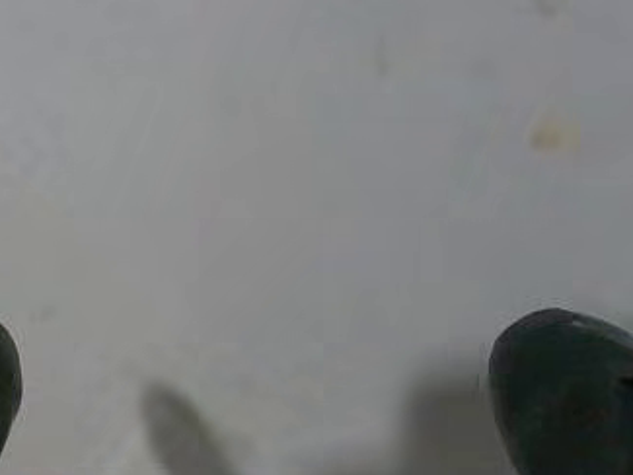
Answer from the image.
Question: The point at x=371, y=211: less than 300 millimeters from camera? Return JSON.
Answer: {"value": true}

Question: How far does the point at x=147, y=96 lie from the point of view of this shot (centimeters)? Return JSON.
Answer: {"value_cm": 14.5}

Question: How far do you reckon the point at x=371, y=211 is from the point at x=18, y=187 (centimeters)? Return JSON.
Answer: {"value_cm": 8.3}

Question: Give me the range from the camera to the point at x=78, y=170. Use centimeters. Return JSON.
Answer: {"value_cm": 16.1}

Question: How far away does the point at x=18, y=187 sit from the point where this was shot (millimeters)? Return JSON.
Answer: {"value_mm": 172}

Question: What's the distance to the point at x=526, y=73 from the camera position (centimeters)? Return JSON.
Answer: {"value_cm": 11.9}

